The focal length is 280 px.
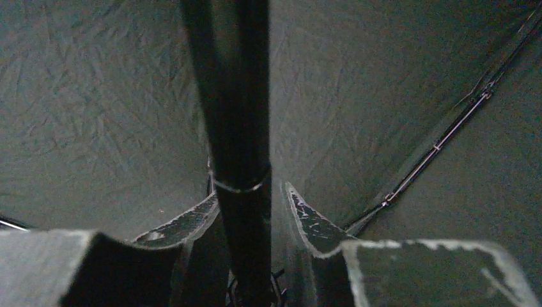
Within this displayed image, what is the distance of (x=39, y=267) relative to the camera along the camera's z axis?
0.105ft

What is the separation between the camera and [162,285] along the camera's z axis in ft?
0.159

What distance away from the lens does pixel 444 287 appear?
0.031 metres

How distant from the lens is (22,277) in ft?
0.103

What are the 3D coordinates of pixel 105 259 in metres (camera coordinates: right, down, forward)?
(-0.020, 0.013, 0.034)

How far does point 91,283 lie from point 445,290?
0.040m

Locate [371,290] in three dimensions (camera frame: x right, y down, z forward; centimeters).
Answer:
(1.1, 1.5, 3.1)

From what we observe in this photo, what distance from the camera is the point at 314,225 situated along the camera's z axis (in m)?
0.088

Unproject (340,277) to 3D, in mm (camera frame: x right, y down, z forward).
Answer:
(8, 14, 31)

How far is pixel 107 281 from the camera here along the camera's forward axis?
0.033 m

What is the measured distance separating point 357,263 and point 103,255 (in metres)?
0.031

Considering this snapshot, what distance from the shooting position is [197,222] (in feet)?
0.288

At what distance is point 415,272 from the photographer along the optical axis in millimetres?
32

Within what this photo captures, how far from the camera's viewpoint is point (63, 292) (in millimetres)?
30
